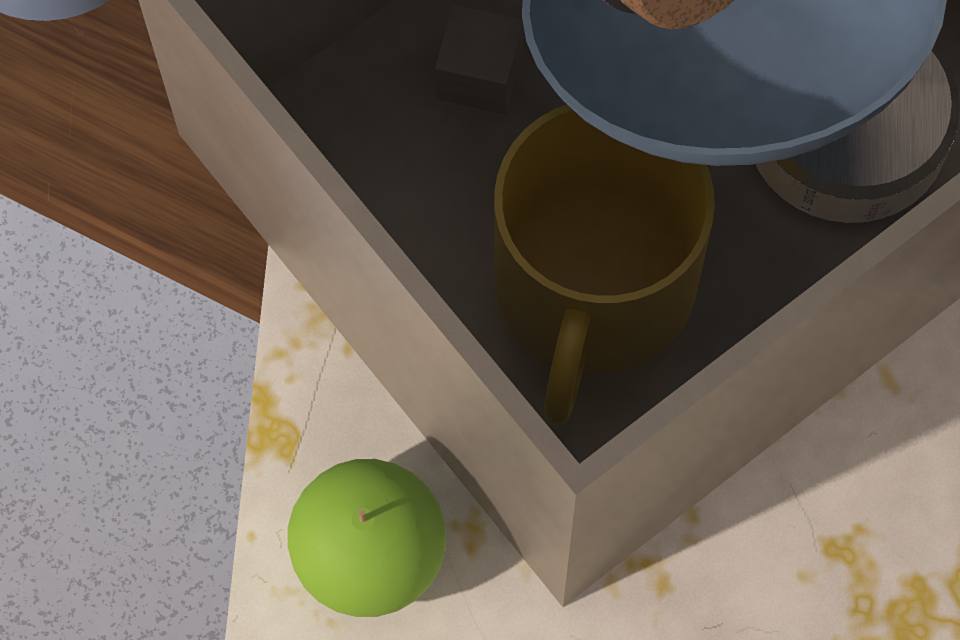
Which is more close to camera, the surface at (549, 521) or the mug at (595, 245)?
the surface at (549, 521)
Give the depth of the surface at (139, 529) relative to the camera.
75.8 inches
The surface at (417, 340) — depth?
34.8 inches
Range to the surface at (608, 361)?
39.1 inches
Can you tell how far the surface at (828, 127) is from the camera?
36.3 inches
